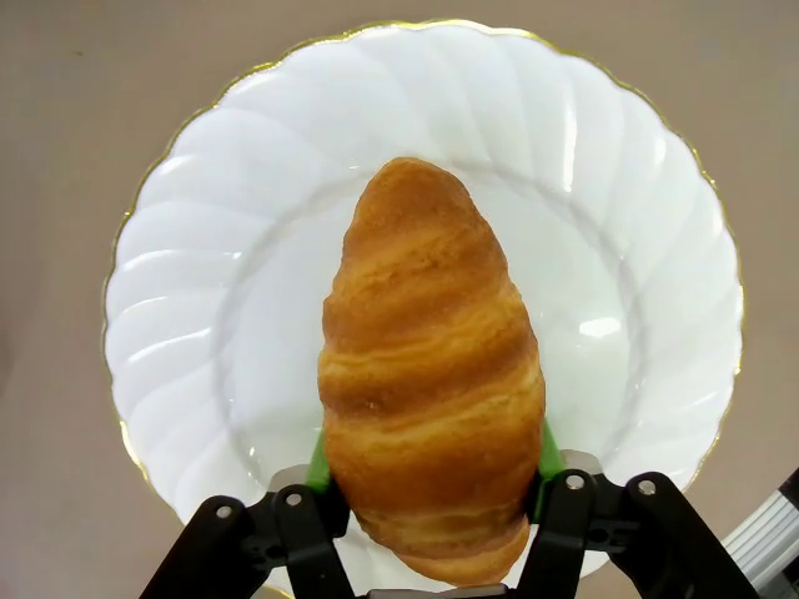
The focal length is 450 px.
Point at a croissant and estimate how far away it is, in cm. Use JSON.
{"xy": [431, 381], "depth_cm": 9.6}
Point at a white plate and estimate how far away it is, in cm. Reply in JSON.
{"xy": [601, 205], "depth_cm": 12.1}
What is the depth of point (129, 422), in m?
0.136
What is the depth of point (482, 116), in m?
0.113
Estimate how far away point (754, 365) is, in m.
0.154
